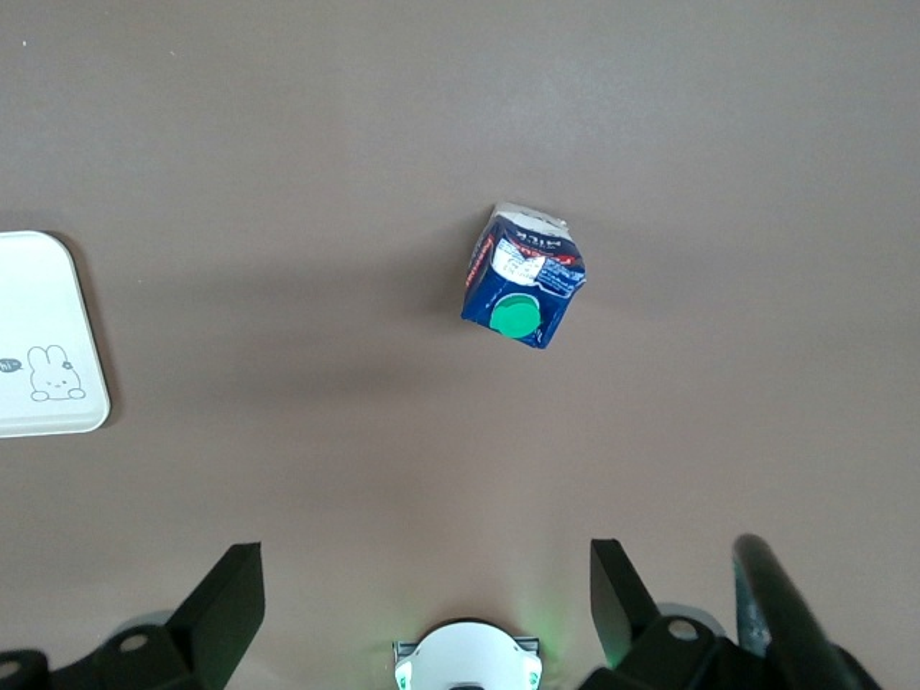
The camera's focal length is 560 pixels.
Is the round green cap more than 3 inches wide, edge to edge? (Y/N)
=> N
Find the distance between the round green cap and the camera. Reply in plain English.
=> Maybe 14.9 inches.
